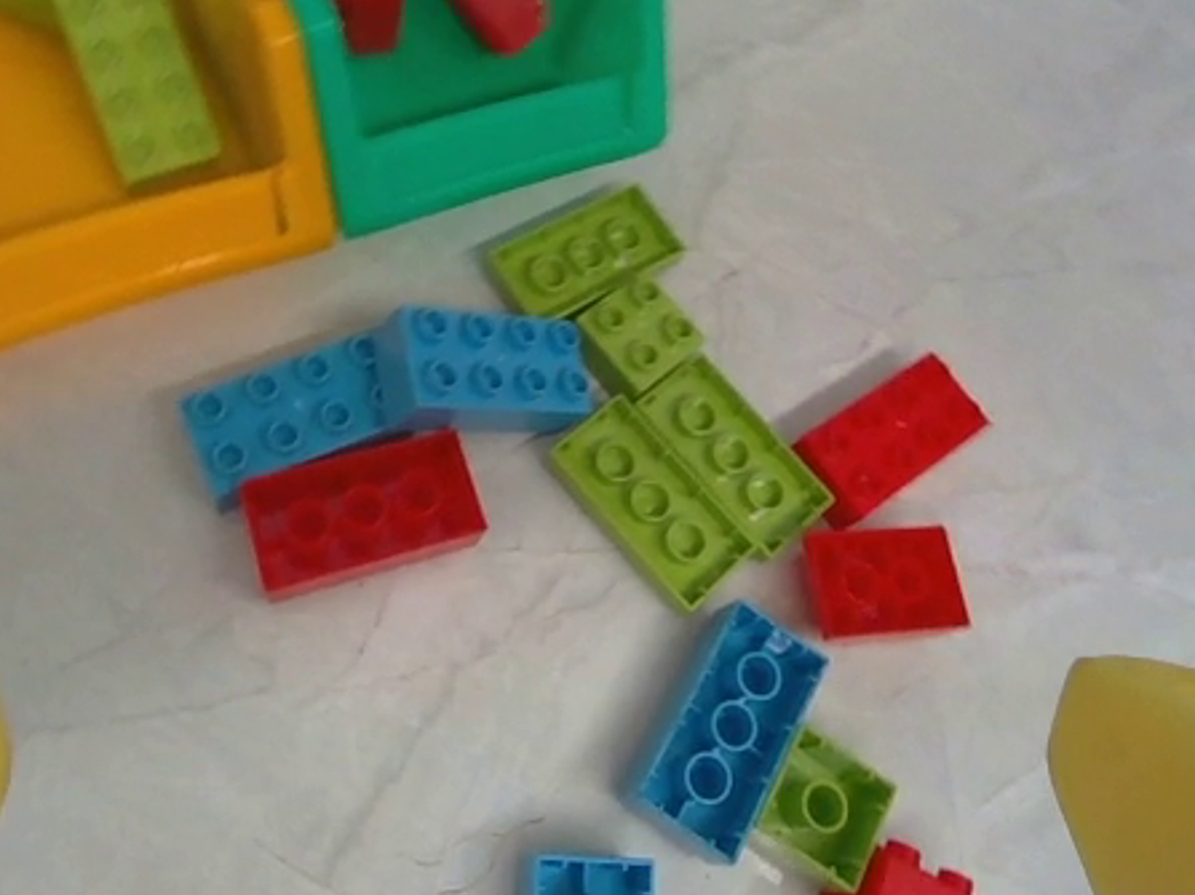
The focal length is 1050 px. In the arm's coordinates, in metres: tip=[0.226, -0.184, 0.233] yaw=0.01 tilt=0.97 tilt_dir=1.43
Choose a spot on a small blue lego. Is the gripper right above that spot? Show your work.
Small blue lego: pixel (728, 736)
Going straight down, the gripper lands at: (351, 834)
Offset right in the picture ≈ 0.102 m
Offset up in the picture ≈ 0.024 m
Picture right, in the arm's axes = (cos(yaw), sin(yaw)) = (cos(0.01), sin(0.01)) = (1.000, 0.010)
Picture up, in the arm's axes = (-sin(yaw), cos(yaw)) = (-0.010, 1.000)
Move = offset right × picture right + offset up × picture up = 0.102 × (1.000, 0.010) + 0.024 × (-0.010, 1.000) = (0.102, 0.025) m
Target = tip + move = (0.226, -0.184) + (0.102, 0.025) = (0.328, -0.159) m
Distance to move = √(0.102² + 0.025²) = 0.105 m
Lined up (within 0.02 m)? 0.105 ≥ 0.02, so no
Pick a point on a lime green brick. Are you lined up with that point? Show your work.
Lime green brick: pixel (116, 14)
Going straight down, the gripper lands at: (351, 834)
Offset right in the picture ≈ -0.093 m
Offset up in the picture ≈ 0.228 m
Picture right, in the arm's axes = (cos(yaw), sin(yaw)) = (cos(0.01), sin(0.01)) = (1.000, 0.010)
Picture up, in the arm's axes = (-sin(yaw), cos(yaw)) = (-0.010, 1.000)
Move = offset right × picture right + offset up × picture up = -0.093 × (1.000, 0.010) + 0.228 × (-0.010, 1.000) = (-0.095, 0.227) m
Target = tip + move = (0.226, -0.184) + (-0.095, 0.227) = (0.131, 0.043) m
Distance to move = √((-0.095)² + 0.227²) = 0.246 m
Lined up (within 0.02 m)? 0.246 ≥ 0.02, so no
